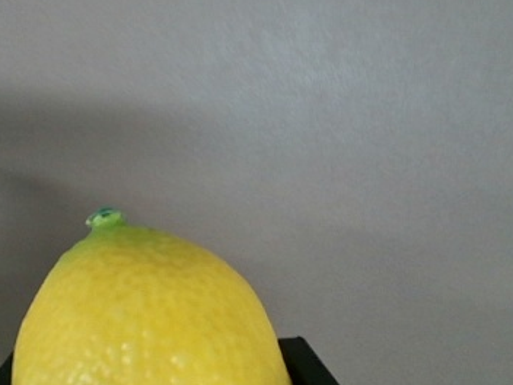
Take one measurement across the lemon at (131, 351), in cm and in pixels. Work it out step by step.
True size ~ 5.6 cm
Edge pixels: (15, 351), (279, 351)
Size in pixels = 279 - 15 = 264 px
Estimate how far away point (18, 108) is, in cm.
22.0
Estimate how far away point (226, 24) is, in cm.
22.1
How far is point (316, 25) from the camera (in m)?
0.223
